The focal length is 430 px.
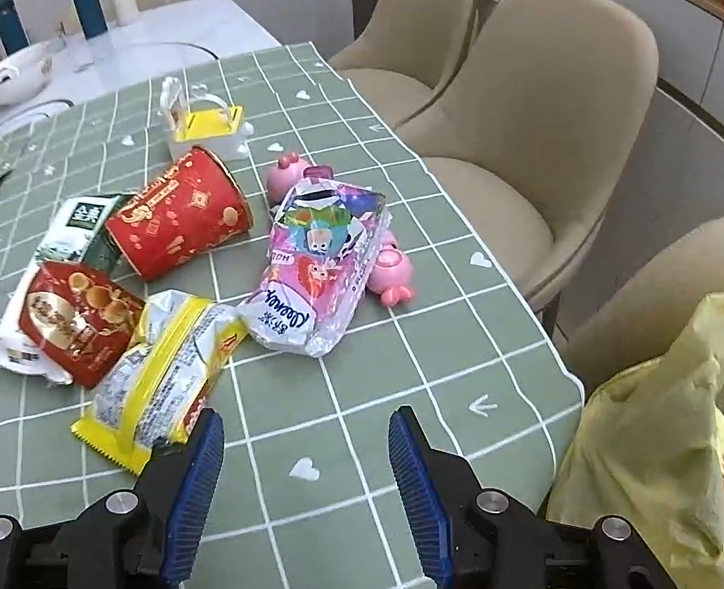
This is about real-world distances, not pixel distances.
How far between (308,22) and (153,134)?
1.771 metres

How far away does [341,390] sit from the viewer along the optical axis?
0.232m

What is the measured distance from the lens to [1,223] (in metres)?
0.331

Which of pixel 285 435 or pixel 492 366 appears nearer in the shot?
pixel 285 435

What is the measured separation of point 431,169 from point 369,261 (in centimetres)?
75.3

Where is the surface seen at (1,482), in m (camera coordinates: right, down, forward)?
(-0.217, 0.116, 0.178)

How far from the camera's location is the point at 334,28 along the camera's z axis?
184.6cm

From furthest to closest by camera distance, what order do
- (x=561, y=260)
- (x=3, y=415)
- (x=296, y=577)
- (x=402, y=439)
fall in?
(x=561, y=260)
(x=3, y=415)
(x=296, y=577)
(x=402, y=439)

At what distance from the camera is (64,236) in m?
0.264

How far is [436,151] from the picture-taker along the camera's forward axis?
960mm

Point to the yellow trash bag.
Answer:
(711, 471)

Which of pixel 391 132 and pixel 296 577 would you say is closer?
pixel 296 577

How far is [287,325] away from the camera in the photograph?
0.231 m

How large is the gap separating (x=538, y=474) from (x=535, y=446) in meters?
0.016

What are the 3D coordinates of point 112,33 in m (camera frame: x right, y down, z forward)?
(-0.583, -0.654, 0.789)

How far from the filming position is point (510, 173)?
2.848ft

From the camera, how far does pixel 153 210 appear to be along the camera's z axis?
0.808 feet

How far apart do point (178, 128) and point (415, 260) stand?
0.239m
